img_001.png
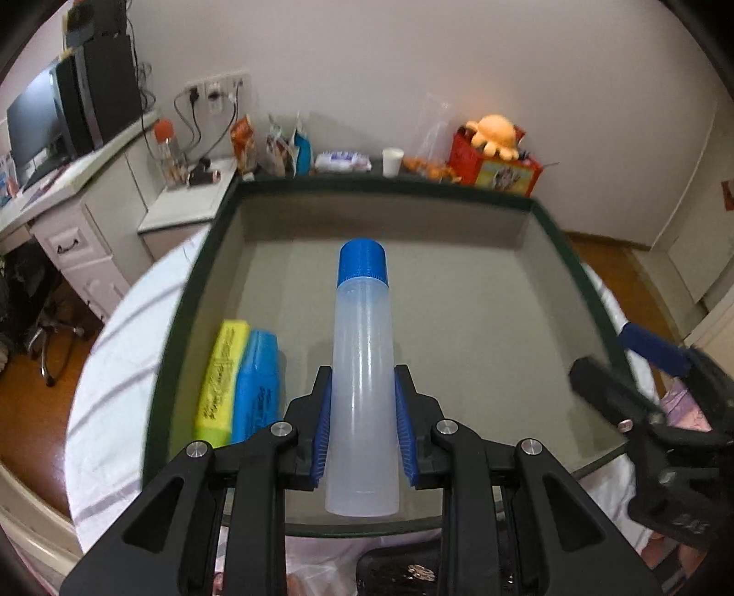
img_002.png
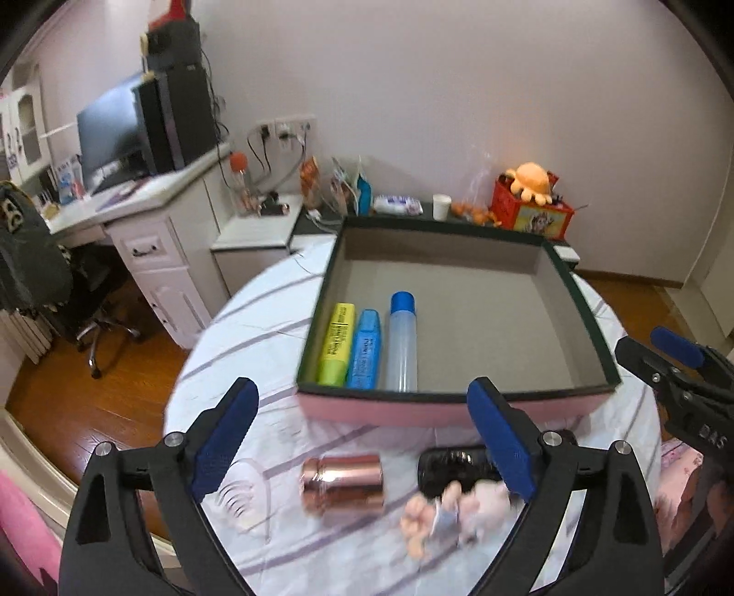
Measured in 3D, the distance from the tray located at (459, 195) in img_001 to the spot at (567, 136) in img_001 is 53.7 in.
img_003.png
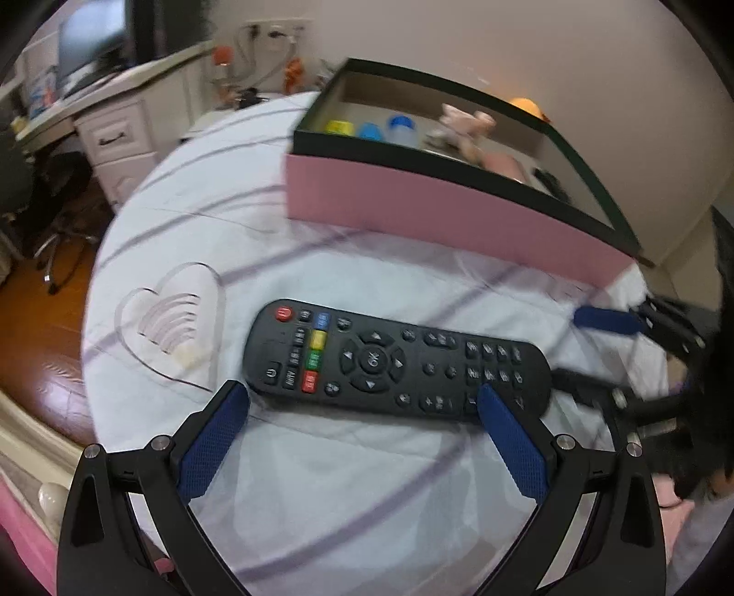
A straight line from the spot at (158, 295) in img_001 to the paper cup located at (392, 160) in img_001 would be 35.0 in long.
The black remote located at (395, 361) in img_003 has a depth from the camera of 4.6 in.
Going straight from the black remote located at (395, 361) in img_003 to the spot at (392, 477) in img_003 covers 2.0 in.
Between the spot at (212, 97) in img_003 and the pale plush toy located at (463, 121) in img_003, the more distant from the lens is the spot at (212, 97) in img_003.
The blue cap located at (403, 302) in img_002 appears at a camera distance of 10.9 in.
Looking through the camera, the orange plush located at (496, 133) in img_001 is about 30.5 in away.
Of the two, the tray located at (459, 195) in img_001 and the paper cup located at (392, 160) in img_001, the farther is the paper cup.
